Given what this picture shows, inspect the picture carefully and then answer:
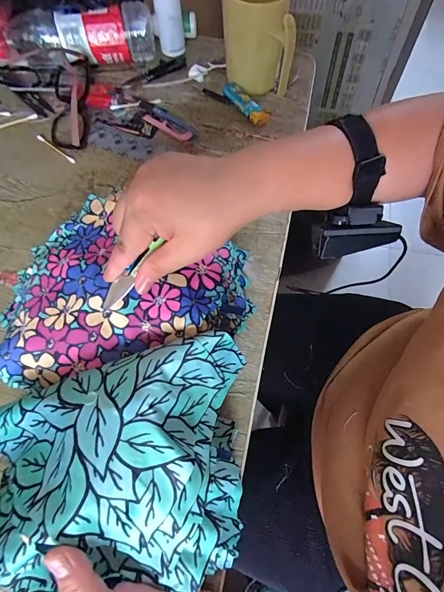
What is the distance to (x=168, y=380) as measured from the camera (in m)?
0.24

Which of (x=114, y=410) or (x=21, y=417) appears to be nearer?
(x=114, y=410)

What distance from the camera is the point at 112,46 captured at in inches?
19.81

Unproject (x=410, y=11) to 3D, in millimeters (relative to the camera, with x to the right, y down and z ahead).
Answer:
(609, -905, 1121)

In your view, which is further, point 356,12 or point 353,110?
point 353,110

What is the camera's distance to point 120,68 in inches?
20.88

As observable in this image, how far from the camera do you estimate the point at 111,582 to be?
20.2 cm

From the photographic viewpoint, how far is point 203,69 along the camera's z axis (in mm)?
514

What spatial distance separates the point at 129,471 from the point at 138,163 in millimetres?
372

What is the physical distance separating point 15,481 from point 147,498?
0.10m

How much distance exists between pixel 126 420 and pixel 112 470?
0.03 meters

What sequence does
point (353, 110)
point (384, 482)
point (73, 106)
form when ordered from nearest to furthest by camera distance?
1. point (384, 482)
2. point (73, 106)
3. point (353, 110)

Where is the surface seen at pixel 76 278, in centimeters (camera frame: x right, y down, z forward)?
(-12.2, -1.3, 28.7)

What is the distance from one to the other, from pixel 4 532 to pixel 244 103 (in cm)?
52.4

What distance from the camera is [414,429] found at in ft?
0.64

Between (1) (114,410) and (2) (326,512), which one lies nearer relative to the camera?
(1) (114,410)

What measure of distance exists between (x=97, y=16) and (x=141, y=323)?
1.492 feet

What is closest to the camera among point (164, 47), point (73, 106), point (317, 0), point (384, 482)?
point (384, 482)

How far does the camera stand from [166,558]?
0.698ft

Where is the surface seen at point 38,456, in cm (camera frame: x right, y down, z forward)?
(-13.1, 11.6, 23.3)

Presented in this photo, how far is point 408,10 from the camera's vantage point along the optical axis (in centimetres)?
111.9

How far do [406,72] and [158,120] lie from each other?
76.37 inches

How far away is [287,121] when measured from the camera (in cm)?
48.1
